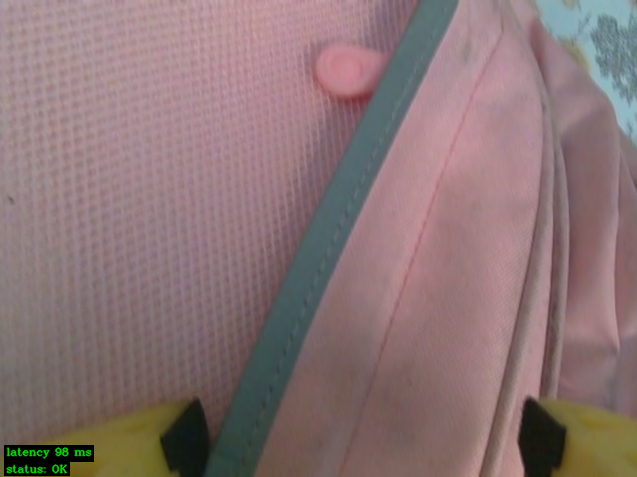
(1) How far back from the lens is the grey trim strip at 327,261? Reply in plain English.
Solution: Judging by eye, the grey trim strip at 327,261 is 94 millimeters from the camera.
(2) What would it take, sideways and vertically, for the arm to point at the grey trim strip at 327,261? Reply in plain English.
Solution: The lateral and vertical move bringing the gripper in line with the grey trim strip at 327,261 is 7 millimeters to the left and 29 millimeters up.
